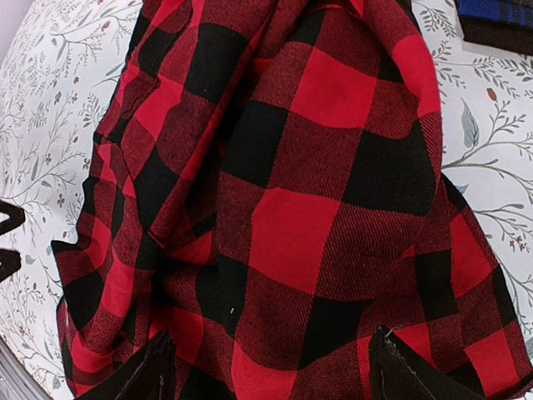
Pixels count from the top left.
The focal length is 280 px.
lateral and vertical fingertip move to the check cloth @ (272,214) (cm; count right and up as positive): (0.1, 3.0)
